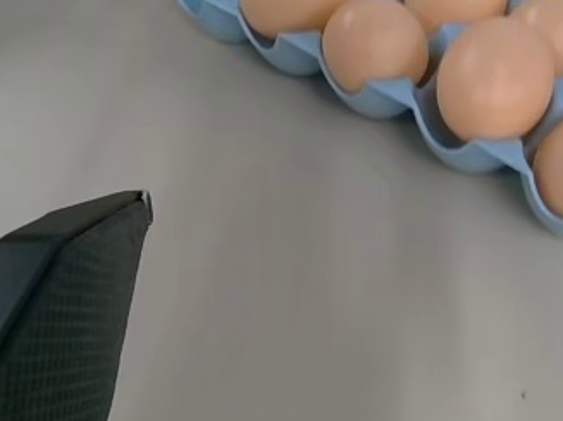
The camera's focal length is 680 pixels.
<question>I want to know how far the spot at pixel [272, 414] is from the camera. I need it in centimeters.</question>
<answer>The estimated depth of the spot at pixel [272, 414] from the camera is 19.8 cm.</answer>
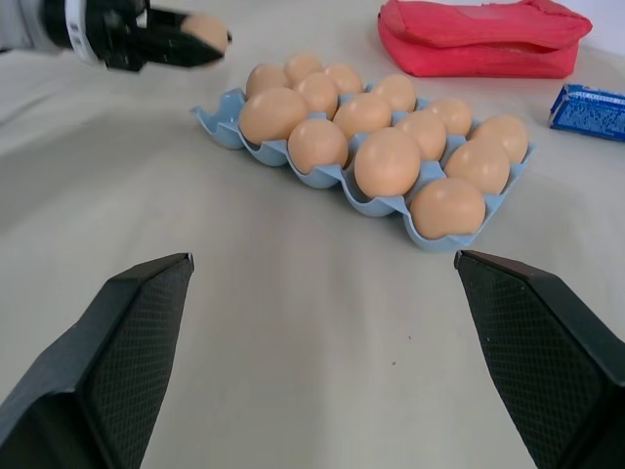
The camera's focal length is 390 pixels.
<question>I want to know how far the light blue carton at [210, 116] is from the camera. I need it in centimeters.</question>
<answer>The estimated depth of the light blue carton at [210, 116] from the camera is 32.9 cm.</answer>
